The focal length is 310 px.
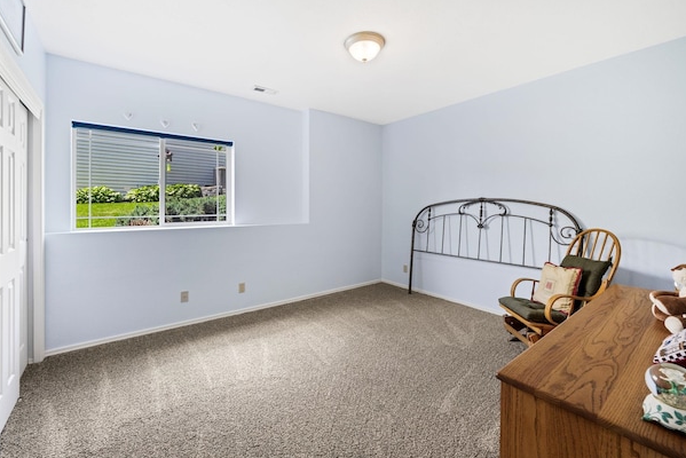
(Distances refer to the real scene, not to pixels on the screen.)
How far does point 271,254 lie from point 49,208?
206 centimetres

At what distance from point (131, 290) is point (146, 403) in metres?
1.28

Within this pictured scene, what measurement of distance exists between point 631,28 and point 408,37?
1.56 metres

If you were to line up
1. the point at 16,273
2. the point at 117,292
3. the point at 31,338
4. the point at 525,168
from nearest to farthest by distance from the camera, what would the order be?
the point at 16,273 < the point at 31,338 < the point at 117,292 < the point at 525,168

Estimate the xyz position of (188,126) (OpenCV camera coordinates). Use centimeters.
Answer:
(-165, -110, 326)

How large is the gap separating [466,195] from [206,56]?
10.1 ft

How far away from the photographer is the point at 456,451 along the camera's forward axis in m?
1.58

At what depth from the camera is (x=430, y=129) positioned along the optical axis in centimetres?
413

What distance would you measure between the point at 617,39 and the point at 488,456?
299cm

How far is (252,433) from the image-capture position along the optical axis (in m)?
1.68

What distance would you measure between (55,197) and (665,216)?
498 centimetres

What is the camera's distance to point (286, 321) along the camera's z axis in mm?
3299

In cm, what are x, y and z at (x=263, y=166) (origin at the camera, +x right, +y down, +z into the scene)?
(-98, -78, 383)

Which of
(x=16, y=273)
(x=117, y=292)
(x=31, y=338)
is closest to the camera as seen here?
(x=16, y=273)

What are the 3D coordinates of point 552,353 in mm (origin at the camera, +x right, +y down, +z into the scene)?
(702, 416, 1074)

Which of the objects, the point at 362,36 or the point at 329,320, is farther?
the point at 329,320

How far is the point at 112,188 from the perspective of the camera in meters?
2.94

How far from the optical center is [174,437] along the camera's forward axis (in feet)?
5.39

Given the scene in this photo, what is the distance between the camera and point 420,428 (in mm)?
1735

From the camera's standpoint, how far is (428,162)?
4.18 metres

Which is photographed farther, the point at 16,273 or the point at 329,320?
the point at 329,320

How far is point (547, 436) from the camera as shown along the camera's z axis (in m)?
0.82

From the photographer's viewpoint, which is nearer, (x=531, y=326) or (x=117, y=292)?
(x=531, y=326)
